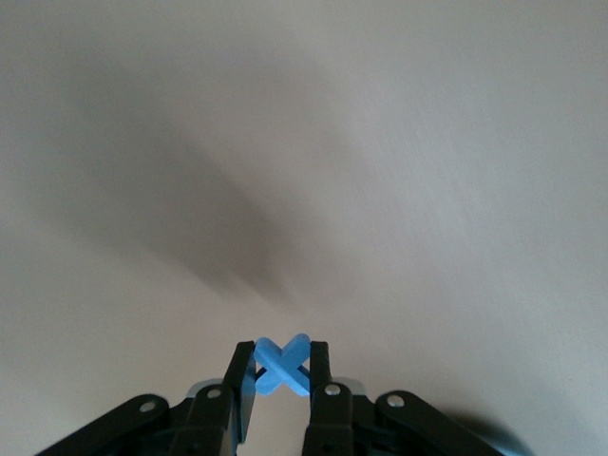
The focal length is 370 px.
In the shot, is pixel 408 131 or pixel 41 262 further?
pixel 41 262

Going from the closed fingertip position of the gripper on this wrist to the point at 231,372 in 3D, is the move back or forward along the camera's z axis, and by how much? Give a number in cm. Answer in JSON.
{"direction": "back", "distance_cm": 3.2}

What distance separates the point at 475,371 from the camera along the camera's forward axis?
23.0 centimetres

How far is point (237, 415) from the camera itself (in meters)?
0.122

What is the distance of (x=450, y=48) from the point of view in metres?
0.172

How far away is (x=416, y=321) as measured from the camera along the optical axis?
21.9 cm

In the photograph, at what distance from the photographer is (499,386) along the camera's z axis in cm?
23.3

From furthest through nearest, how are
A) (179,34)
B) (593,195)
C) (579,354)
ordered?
(579,354), (593,195), (179,34)

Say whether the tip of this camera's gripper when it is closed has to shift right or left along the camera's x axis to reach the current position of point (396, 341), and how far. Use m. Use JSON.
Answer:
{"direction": "right", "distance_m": 0.066}

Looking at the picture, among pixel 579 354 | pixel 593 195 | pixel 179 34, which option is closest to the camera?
pixel 179 34

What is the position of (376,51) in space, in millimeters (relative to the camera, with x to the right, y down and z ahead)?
(33, -84, 173)

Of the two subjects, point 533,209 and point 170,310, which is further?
point 170,310

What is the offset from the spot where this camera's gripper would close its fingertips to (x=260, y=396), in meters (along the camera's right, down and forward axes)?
(-0.019, 0.049, 0.074)

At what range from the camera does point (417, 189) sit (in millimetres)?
194

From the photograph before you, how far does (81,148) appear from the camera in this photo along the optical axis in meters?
0.190

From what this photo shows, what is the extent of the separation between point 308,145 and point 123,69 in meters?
0.097

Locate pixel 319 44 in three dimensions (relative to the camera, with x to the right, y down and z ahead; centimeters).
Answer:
(0.6, -8.8, 17.3)

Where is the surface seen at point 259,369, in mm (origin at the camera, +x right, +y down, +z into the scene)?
(-21, 63, 166)

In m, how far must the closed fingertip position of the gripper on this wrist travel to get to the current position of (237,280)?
0.064

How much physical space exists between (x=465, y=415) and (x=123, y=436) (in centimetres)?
22.1

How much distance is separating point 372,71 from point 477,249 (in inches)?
4.37

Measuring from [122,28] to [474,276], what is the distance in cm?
22.3

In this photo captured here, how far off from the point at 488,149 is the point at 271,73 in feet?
0.380

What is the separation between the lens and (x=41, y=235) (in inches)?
8.08

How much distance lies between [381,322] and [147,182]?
6.07 inches

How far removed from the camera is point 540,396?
235 mm

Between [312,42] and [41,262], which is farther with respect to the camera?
[41,262]
